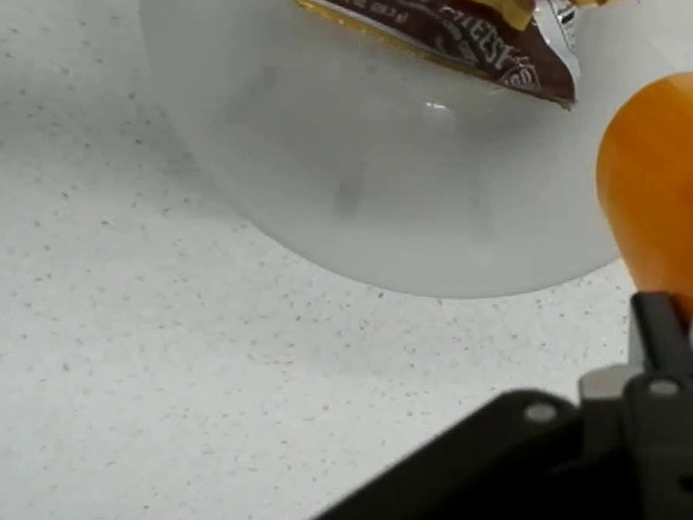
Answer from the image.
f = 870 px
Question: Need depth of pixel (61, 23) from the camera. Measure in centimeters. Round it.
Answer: ~39 cm

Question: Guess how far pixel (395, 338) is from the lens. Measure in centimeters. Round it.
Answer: ~45 cm

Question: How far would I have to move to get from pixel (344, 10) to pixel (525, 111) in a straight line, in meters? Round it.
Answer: ~0.09 m

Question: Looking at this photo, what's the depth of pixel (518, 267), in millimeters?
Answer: ~350 mm

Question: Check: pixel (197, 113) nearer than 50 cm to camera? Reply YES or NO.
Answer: YES

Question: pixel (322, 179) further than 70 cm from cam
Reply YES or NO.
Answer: NO

